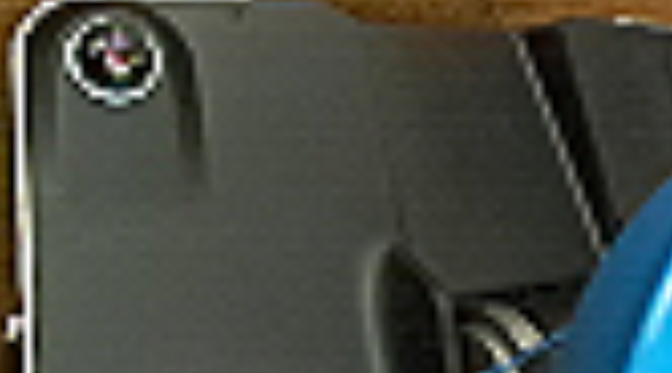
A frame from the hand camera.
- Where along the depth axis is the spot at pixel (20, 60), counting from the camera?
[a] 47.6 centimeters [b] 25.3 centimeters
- a
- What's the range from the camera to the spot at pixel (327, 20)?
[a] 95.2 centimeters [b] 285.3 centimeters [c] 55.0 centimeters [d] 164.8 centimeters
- c
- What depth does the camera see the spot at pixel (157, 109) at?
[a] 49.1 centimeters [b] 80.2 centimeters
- a
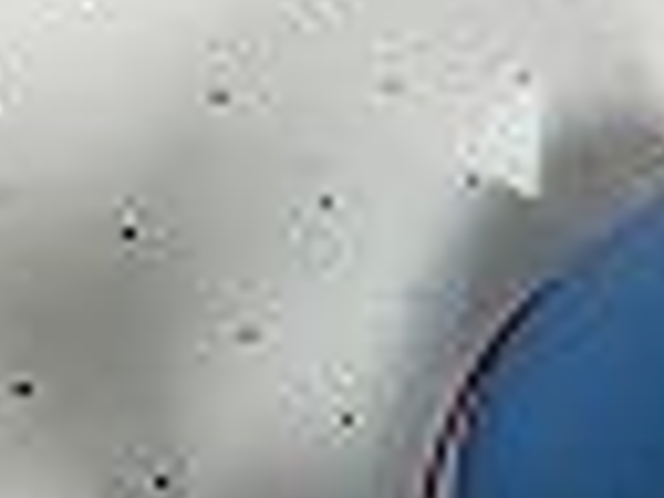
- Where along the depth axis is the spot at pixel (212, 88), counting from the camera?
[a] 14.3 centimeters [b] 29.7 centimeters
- a
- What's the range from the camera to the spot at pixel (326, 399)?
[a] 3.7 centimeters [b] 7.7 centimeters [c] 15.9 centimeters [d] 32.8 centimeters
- c
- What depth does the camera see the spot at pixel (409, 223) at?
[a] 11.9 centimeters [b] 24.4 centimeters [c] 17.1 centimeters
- c
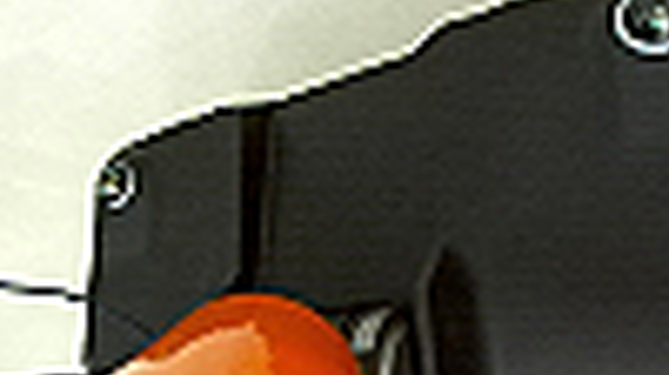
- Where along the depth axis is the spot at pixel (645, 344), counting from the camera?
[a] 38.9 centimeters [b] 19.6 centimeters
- a
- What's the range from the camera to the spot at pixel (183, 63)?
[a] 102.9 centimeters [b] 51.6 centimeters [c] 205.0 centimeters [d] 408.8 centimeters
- a
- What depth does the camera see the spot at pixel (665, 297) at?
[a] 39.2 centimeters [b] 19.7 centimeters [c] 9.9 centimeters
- a
